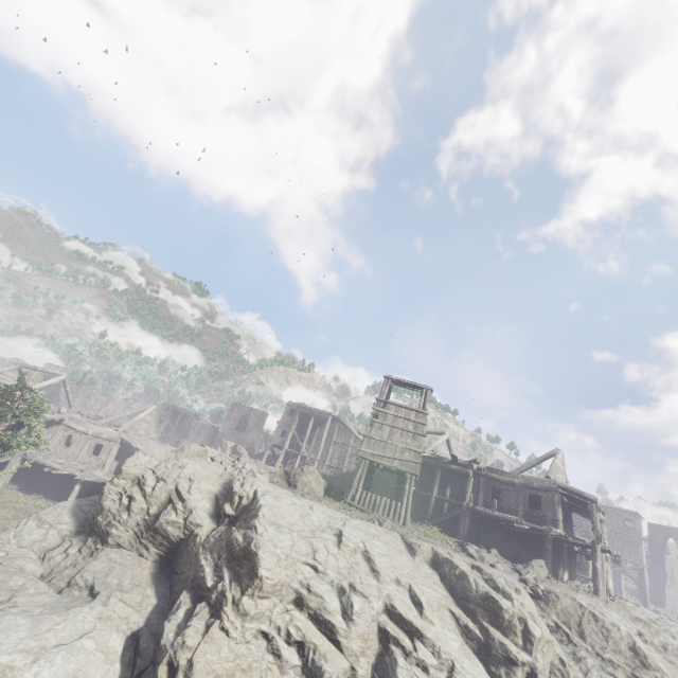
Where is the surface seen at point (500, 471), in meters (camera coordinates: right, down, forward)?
(11.78, 9.69, 24.72)

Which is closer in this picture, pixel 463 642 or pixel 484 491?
pixel 463 642

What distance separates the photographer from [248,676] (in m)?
9.02

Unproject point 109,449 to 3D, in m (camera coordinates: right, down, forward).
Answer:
(-18.45, 8.90, 27.27)

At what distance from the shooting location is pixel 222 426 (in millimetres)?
53625

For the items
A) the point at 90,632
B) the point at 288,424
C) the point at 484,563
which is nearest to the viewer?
the point at 90,632

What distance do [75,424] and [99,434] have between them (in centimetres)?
220

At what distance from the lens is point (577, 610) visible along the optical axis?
42.3ft

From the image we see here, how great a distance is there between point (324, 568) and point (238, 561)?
9.15 ft

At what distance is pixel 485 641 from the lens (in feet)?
36.5

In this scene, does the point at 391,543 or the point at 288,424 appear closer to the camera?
the point at 391,543

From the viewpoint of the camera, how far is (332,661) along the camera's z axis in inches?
375

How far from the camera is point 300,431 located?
143 feet

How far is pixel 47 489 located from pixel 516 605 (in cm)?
3148

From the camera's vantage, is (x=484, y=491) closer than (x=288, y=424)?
Yes

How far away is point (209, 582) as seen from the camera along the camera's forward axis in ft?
35.4

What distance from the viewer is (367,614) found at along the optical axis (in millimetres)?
10469

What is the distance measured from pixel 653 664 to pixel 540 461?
16.1 meters

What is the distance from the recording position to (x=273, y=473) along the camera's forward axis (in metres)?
19.3

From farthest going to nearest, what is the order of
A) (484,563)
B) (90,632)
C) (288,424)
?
1. (288,424)
2. (484,563)
3. (90,632)

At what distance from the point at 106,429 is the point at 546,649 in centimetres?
3094

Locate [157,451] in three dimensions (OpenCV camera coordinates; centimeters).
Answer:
(-874, 543, 1631)

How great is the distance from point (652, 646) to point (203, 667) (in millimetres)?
17951
